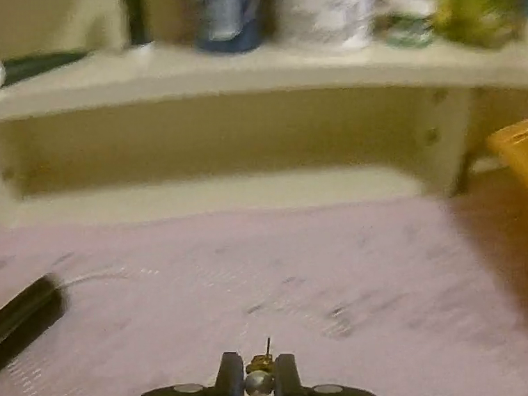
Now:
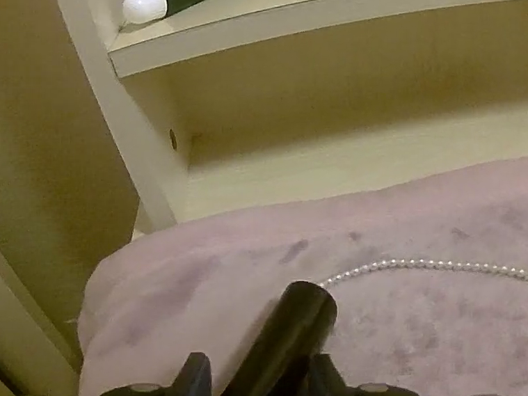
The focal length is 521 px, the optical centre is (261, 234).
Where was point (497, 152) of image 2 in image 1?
[240, 206]
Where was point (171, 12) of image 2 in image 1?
[7, 85]
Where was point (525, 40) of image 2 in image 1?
[301, 119]
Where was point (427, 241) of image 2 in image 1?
[150, 261]
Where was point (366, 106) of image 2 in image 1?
[160, 163]
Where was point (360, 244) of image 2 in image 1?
[104, 259]
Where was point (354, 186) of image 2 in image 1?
[123, 221]
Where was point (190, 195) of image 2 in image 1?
[14, 216]
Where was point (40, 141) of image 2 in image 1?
out of view
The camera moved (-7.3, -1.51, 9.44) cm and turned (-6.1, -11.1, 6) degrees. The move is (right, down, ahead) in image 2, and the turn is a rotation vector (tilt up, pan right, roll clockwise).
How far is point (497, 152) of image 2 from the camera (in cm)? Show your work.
In image 1: (240, 206)
Lens distortion: too large to triangulate
Estimated depth ≈ 24.9 cm
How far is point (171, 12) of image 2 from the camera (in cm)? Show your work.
In image 1: (7, 85)
Lens distortion: too large to triangulate
Estimated depth ≈ 20.2 cm
